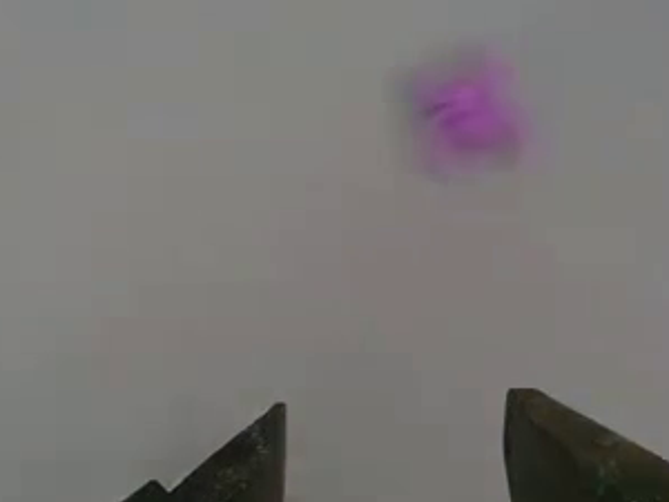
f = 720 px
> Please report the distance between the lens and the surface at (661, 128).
7.4 in or so.
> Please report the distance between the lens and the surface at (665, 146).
7.4 in or so.
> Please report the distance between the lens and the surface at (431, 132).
7.1 in or so.
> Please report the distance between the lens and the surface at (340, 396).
6.5 in or so.
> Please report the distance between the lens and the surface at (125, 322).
6.4 in or so.
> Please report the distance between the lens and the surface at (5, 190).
6.4 in or so.
